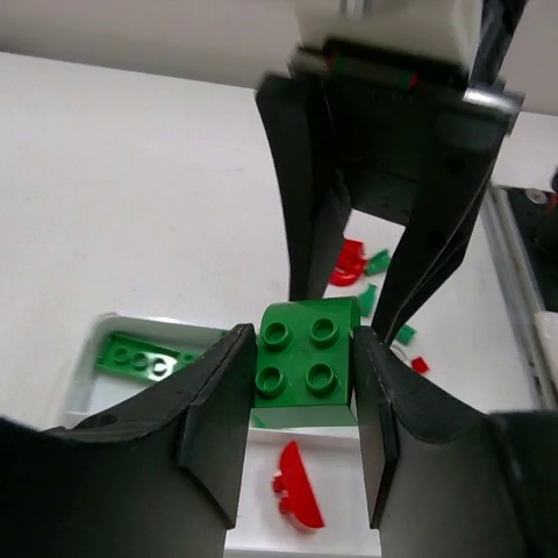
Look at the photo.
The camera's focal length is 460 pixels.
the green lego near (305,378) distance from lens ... 5.1 in.
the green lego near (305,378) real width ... 1.1 in.
